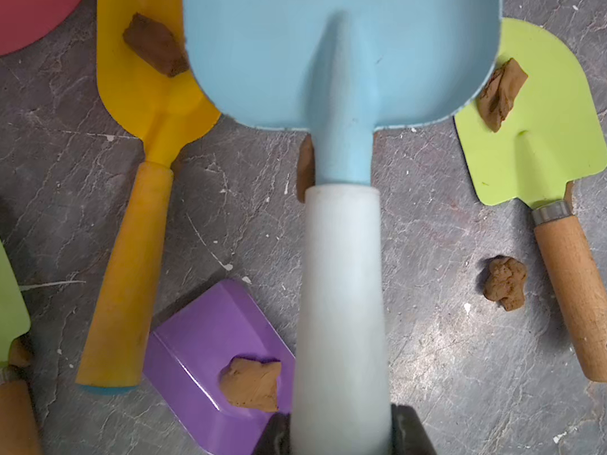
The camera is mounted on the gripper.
further back: point (152, 421) or the light-blue hand trowel at (340, 14): point (152, 421)
proximity winner point (422, 383) vs point (594, 291): point (594, 291)
point (392, 165) depth: 213 millimeters
point (254, 277) camera range: 220 millimeters
point (443, 145) depth value: 211 millimeters
